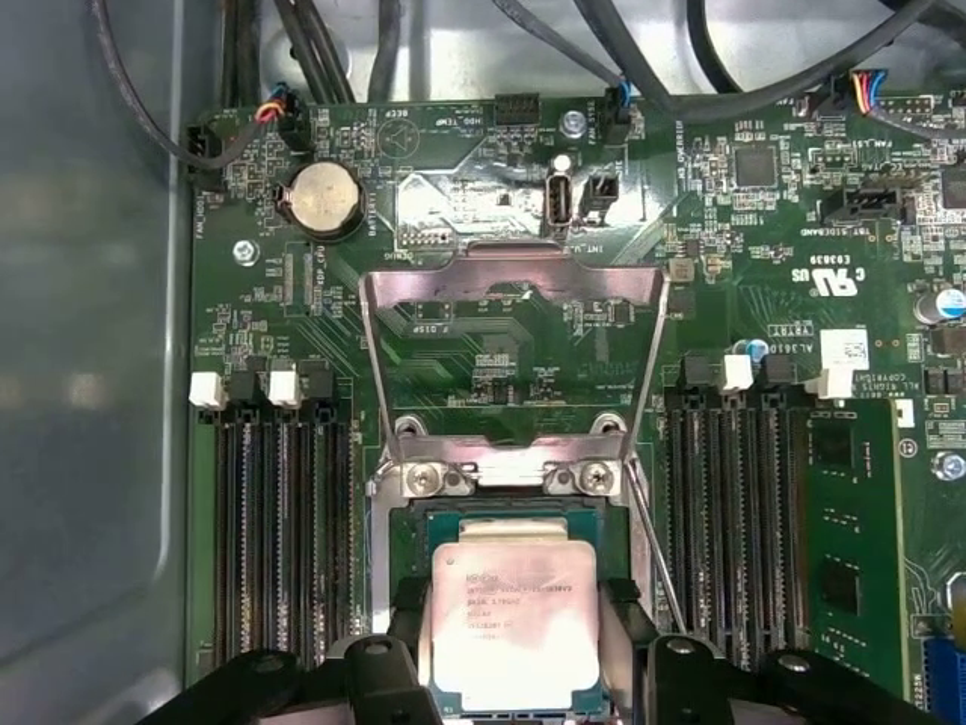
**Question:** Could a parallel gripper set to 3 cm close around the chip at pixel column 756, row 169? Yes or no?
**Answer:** yes

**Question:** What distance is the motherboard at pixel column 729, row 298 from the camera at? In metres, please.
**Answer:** Its depth is about 0.167 m.

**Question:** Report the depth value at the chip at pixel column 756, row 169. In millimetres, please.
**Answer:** 170 mm or so.

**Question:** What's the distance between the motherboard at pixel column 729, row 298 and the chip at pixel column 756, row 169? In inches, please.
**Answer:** approx 1.5 in

